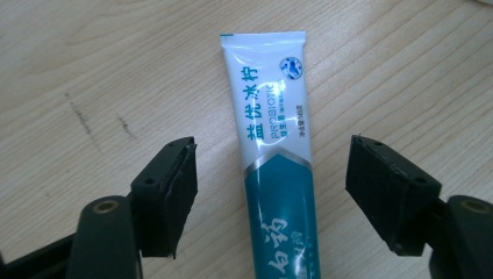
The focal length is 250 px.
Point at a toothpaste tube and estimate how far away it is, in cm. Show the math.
Location: (262, 55)
Opposite edges: (242, 158), (309, 153)
Size in pixels = sqrt((309 - 242)^2 + (158 - 153)^2) = 67 px
Actual size ≈ 3.4 cm
Distance from the camera = focal length * actual size / size in pixels = 250 * 3.4 / 67 = 12.7 cm
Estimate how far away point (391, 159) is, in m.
0.078
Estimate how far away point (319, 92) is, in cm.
14.2
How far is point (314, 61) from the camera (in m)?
0.142
